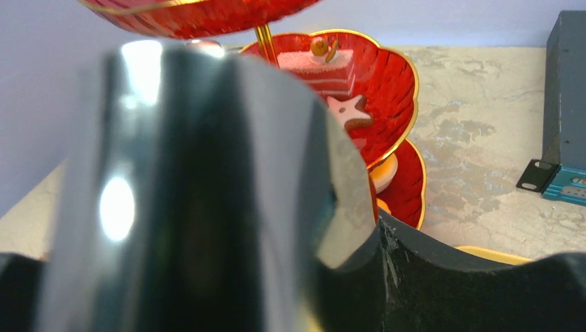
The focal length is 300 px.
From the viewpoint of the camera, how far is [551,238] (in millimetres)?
258

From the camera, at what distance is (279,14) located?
0.438 feet

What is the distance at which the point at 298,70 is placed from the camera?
0.250 m

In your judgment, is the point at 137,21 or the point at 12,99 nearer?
the point at 137,21

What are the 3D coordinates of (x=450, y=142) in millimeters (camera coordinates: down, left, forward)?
(-34, -176, 348)

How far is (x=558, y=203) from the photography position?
0.908 feet

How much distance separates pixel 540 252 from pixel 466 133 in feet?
0.492

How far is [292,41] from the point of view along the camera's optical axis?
0.276 meters

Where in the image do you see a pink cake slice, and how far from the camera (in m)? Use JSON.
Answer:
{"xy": [324, 69], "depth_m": 0.243}

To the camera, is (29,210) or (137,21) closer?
(137,21)

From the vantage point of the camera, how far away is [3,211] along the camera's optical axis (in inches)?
18.04

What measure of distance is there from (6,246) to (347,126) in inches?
18.18

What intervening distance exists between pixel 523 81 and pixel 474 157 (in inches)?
6.15

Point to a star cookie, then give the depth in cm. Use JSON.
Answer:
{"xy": [349, 111], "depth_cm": 23.9}

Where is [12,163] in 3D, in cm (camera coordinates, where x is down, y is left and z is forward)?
(-1.2, 44.5, 46.2)

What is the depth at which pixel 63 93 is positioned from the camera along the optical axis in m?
0.511

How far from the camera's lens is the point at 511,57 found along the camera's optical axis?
1.387ft

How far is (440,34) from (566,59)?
0.199m
